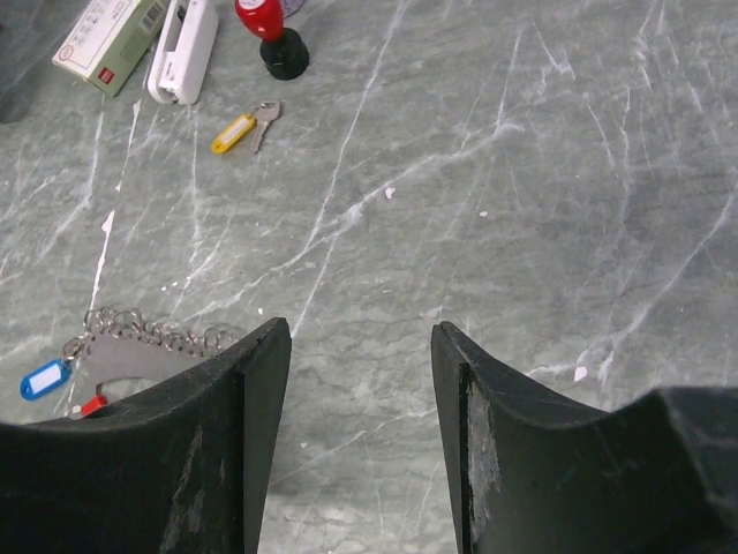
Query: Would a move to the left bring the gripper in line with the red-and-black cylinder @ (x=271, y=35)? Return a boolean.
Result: true
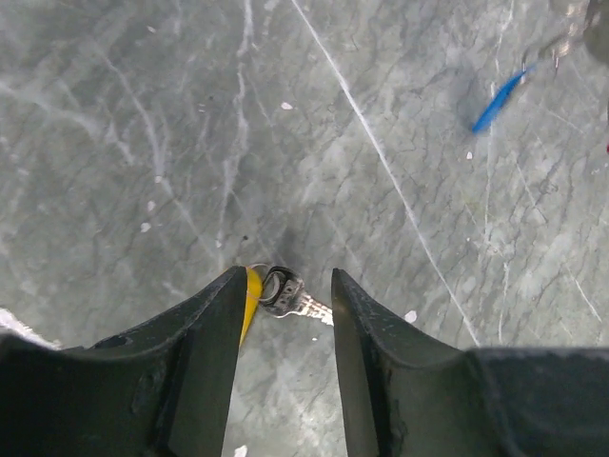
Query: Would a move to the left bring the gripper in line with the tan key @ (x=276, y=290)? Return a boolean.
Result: true
